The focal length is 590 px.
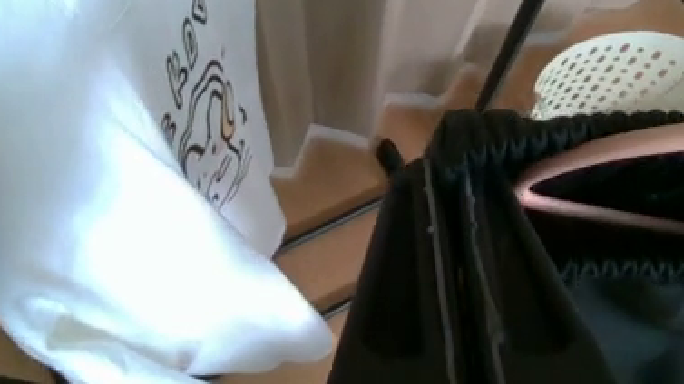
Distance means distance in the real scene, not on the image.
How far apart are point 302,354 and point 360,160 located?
662mm

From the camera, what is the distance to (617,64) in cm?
118.7

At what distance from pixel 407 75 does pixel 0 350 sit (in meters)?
0.997

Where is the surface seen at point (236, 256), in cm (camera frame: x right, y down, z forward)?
(-7.1, 4.4, 41.4)

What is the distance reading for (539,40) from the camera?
1.465m

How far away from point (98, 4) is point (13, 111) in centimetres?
8.2

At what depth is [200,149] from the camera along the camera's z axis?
49.9cm

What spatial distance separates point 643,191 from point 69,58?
204 millimetres

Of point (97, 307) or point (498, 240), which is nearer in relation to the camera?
point (498, 240)

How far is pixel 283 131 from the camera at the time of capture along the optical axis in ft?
3.829

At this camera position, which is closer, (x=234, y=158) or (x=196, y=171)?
(x=196, y=171)

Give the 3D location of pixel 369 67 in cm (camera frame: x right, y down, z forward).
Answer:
(5.3, -23.4, 111.3)

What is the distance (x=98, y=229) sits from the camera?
0.252m

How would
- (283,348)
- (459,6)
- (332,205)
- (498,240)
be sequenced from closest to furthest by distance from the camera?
(498,240) < (283,348) < (459,6) < (332,205)

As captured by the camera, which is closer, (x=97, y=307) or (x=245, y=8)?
(x=97, y=307)

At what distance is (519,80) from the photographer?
4.714 feet

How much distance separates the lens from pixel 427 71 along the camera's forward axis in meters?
1.301

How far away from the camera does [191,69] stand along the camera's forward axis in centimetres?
44.2

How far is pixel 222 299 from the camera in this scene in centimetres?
43.4

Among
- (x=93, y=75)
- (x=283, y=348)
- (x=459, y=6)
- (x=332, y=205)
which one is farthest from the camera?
(x=332, y=205)

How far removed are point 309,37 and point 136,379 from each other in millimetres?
857

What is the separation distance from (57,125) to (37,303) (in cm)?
6.4

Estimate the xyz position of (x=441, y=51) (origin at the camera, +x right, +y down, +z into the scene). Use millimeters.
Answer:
(212, -297, 1233)
